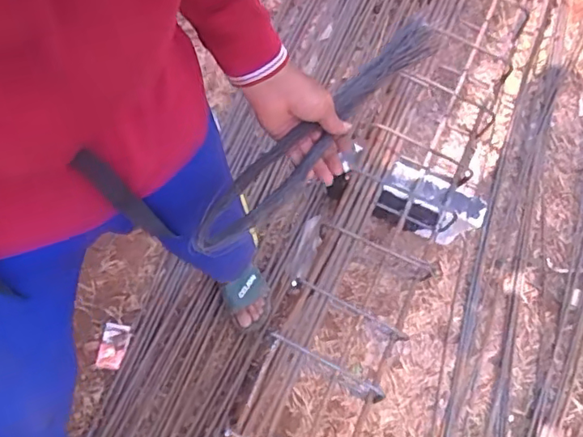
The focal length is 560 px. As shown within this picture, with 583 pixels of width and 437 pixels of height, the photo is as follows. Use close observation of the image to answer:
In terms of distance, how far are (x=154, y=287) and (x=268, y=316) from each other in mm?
287

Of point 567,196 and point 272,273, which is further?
point 567,196

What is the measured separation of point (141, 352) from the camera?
1.304 metres

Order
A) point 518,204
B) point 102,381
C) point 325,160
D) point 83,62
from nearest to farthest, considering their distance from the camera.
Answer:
point 83,62 < point 325,160 < point 102,381 < point 518,204

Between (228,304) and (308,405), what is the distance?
302 mm

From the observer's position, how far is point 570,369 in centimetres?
137.4

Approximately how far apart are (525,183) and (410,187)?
1.617ft

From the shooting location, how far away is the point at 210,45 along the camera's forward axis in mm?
569

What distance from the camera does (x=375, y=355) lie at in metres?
1.357

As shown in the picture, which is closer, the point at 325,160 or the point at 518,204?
the point at 325,160

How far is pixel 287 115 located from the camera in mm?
632

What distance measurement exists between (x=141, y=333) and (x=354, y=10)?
111.7 cm

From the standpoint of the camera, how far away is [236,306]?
4.293 ft

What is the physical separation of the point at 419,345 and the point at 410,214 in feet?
1.092

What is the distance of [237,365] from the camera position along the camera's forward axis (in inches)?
51.92

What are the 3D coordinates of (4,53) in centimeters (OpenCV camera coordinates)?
(-12.9, -7.4, 25.0)

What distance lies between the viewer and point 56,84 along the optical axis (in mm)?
304

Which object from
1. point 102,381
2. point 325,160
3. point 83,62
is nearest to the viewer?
point 83,62

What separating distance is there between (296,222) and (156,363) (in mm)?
487

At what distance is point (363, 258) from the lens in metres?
1.421

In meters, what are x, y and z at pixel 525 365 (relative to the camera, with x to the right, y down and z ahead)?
(0.576, 0.362, 1.375)

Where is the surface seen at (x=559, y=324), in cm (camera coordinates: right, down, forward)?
(67.7, 26.9, 140.6)

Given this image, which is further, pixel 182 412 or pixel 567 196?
pixel 567 196
